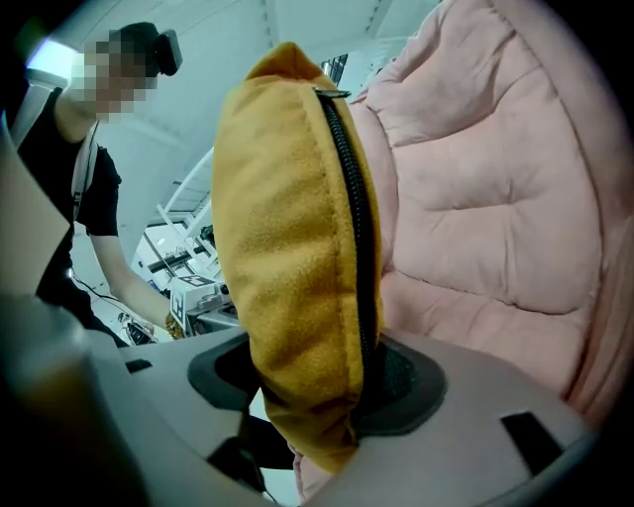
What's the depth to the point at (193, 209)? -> 192.3cm
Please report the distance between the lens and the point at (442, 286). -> 26.0cm
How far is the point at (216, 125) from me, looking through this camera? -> 174.4cm
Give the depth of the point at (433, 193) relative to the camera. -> 23.7cm
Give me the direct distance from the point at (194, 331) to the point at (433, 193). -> 46.5cm
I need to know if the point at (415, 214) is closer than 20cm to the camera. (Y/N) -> N
